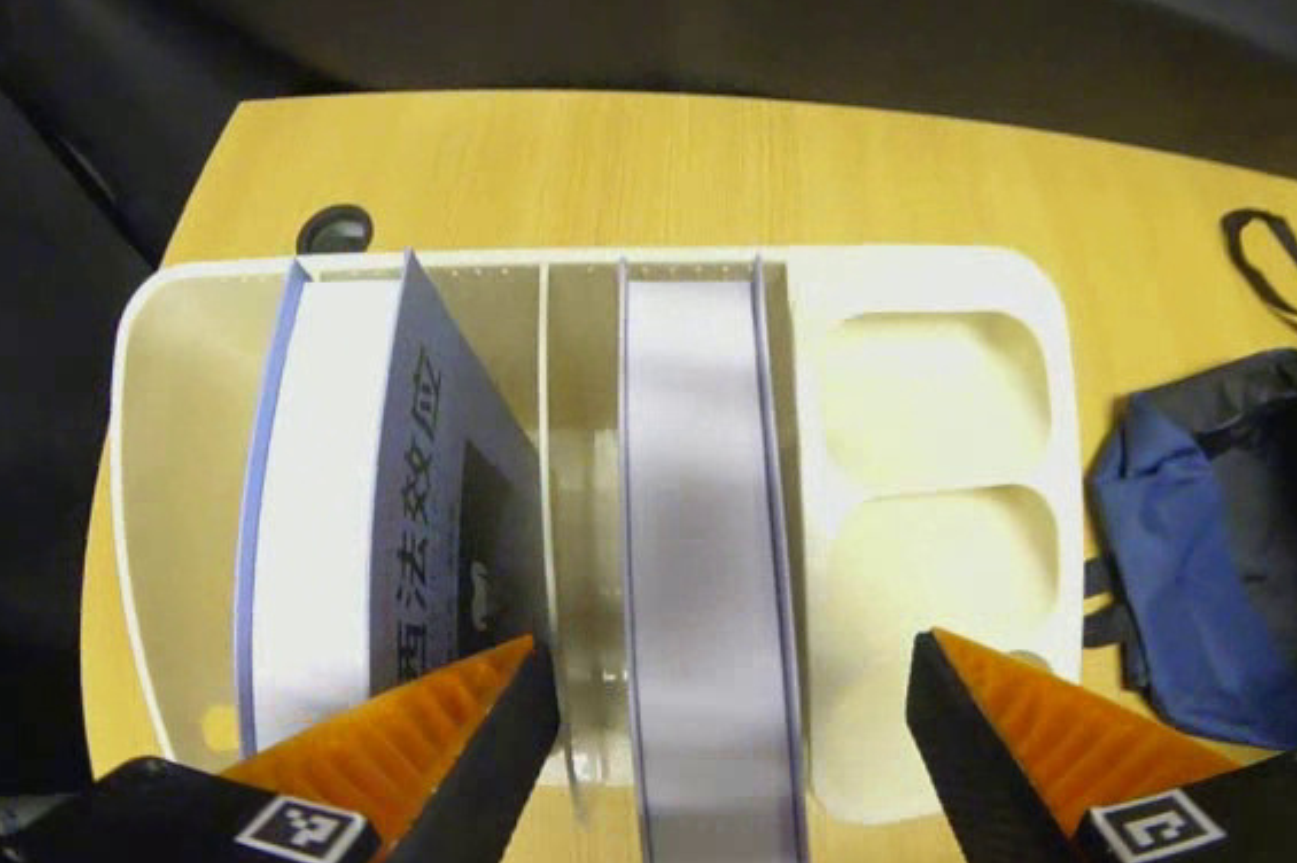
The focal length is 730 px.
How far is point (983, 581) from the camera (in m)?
0.220
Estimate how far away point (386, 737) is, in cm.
9.4
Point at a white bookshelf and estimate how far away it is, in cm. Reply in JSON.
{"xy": [168, 430], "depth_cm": 21.3}
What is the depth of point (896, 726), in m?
0.203
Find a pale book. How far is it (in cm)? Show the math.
Position in the image: (708, 545)
Edge pixels: (625, 586), (793, 577)
Size in the image = √((793 - 625)² + (586 - 577)²) = 168 px
True size ≈ 3.5 cm
Distance = focal length · true size / size in the image = 730 · 3.5 / 168 = 15.2 cm
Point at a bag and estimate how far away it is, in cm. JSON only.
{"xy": [1190, 568], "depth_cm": 37.0}
